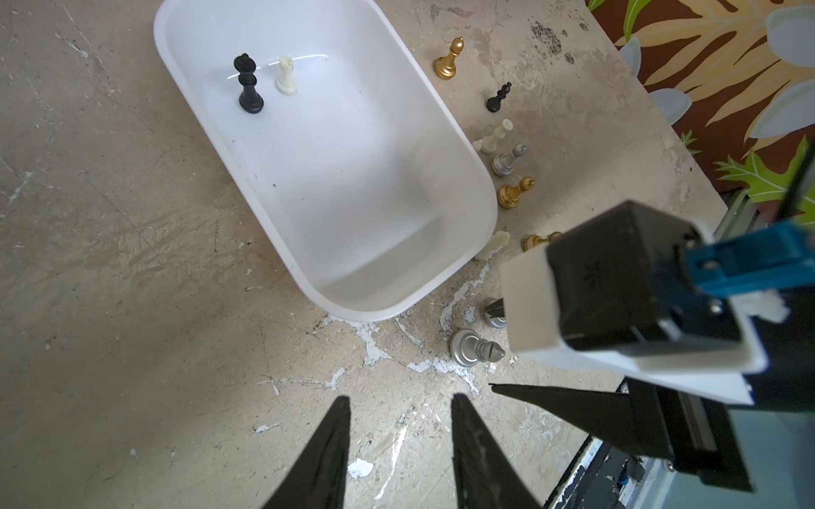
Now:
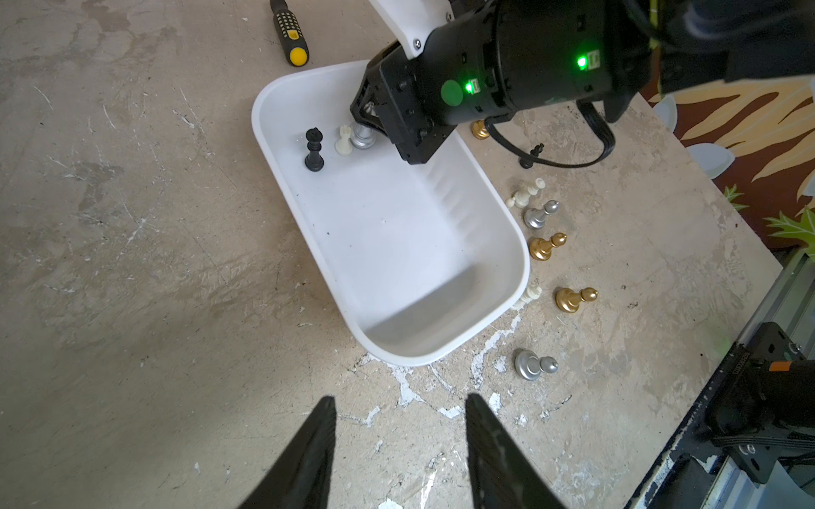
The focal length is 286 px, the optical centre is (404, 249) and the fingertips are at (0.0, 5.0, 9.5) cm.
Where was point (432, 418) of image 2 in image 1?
[401, 374]
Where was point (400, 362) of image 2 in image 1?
[364, 319]
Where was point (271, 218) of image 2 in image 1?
[202, 169]
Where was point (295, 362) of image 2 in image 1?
[245, 329]
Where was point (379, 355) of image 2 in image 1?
[341, 315]
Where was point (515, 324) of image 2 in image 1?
[484, 274]
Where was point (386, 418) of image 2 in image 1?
[352, 379]
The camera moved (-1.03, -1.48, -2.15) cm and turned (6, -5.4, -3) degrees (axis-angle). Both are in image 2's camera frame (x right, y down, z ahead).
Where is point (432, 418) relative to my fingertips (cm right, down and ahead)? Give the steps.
Match in image 1: (401, 374)
Lens distortion: small
With the camera's turn undone = (401, 374) rotated by (-6, 5.4, 3) degrees = (421, 412)
Parallax in x = 421 - 432 = -11 px
Pixels from centre = 421 - 404 = 17 px
Depth = (focal length * move right - pixels from centre * move ahead) / parallax = (286 * (-1.03) - 17 * (-2.15)) / (-11) = (-294.58 - (-36.55)) / (-11) = -258.03 / (-11) = 23.5 cm
Right of the camera ≈ 2.3 cm
Down from the camera ≈ 13.0 cm
From the fingertips = (right, down, depth) - fingertips = (2.3, 13.0, 23.5) - (0.0, 5.0, 9.5) = (2.3, 8.0, 14.0) cm
Between the fingers? no
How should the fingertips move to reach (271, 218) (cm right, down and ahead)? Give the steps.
Match in image 1: (202, 169)
Lens distortion: small
With the camera's turn undone = (202, 169) rotated by (-6, 5.4, 3) degrees = (247, 195)
Parallax in x = 247 - 271 = -24 px
Pixels from centre = 247 - 404 = -157 px
Depth = (focal length * move right - pixels from centre * move ahead) / parallax = (286 * (-1.03) - (-157) * (-2.15)) / (-24) = (-294.58 - 337.55) / (-24) = -632.13 / (-24) = 26.3 cm
Right of the camera ≈ -12.3 cm
Down from the camera ≈ -2.7 cm
From the fingertips = (right, down, depth) - fingertips = (-12.3, -2.7, 26.3) - (0.0, 5.0, 9.5) = (-12.3, -7.7, 16.8) cm
Between the fingers? no
